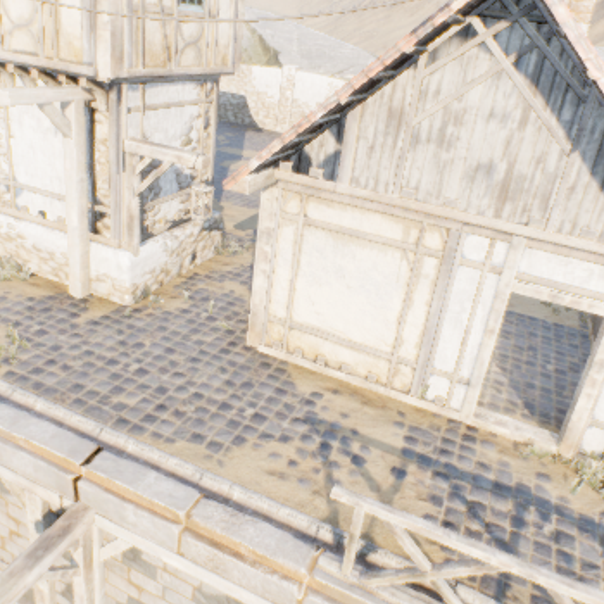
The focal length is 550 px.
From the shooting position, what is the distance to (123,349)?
8.91 metres

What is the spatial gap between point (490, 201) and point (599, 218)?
124 centimetres

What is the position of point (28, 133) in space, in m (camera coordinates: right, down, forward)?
(-4.98, -3.08, 9.79)

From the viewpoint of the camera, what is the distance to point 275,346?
9197 mm

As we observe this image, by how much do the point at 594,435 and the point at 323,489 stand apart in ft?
12.6

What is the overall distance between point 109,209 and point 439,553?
292 inches

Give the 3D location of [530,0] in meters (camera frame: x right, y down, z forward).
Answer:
(2.53, -3.35, 5.94)

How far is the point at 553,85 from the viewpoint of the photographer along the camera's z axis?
616cm

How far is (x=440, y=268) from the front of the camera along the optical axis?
7.60 meters

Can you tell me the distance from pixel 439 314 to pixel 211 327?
4076 millimetres

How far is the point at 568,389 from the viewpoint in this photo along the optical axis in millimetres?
9556

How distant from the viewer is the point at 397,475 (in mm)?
7226

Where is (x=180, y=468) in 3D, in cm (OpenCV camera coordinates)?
(-147, 198, 678)

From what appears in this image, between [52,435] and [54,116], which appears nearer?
[52,435]

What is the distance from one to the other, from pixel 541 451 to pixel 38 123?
973cm

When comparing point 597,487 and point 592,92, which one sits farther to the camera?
point 597,487

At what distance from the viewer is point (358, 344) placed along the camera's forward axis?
8.58 metres

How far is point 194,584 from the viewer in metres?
6.49

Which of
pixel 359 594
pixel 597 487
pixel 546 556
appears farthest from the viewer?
pixel 597 487

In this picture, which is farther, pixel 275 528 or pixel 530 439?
pixel 530 439

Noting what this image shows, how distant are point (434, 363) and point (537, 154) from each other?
3.28 m

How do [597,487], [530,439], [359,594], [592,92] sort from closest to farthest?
[359,594] → [592,92] → [597,487] → [530,439]

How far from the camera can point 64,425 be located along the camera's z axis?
7.21m
